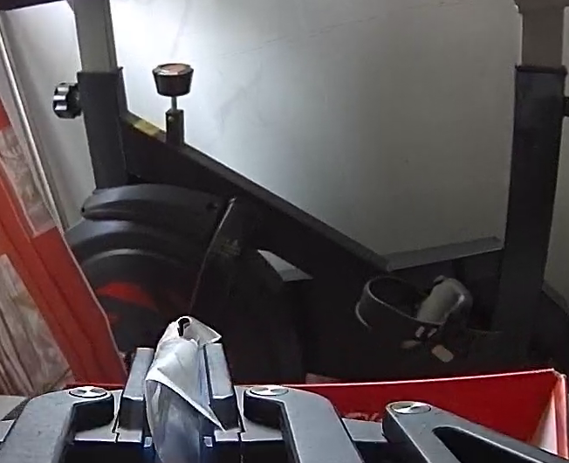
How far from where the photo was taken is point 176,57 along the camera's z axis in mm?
1101

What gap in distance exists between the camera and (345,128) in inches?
42.33

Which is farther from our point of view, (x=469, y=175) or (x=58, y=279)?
(x=469, y=175)

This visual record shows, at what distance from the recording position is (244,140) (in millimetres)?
1143

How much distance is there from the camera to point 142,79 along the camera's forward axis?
1.109m

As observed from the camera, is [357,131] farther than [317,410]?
Yes

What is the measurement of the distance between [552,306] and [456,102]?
1.138ft

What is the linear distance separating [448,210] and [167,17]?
58.0 centimetres

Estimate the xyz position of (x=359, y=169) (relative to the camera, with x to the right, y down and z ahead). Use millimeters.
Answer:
(127, -104, 1099)

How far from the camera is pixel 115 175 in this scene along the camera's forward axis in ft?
2.975

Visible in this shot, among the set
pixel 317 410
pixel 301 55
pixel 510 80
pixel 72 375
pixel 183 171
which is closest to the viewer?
pixel 317 410

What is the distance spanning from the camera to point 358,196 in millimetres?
1124

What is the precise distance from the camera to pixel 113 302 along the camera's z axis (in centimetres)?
98.9

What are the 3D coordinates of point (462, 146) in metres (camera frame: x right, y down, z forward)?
(0.290, -0.134, 1.025)

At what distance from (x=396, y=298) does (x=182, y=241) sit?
336mm

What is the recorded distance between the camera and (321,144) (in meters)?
1.102

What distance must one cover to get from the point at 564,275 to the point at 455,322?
0.559 metres

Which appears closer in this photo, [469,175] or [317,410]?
[317,410]

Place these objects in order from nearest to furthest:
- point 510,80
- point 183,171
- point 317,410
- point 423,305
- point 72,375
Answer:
point 317,410 → point 423,305 → point 72,375 → point 183,171 → point 510,80

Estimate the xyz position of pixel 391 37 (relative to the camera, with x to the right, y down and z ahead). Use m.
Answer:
(0.173, -0.299, 0.981)

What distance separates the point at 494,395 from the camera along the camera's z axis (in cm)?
30.4

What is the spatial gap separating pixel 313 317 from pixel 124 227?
0.302 m

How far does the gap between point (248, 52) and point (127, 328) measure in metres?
0.493
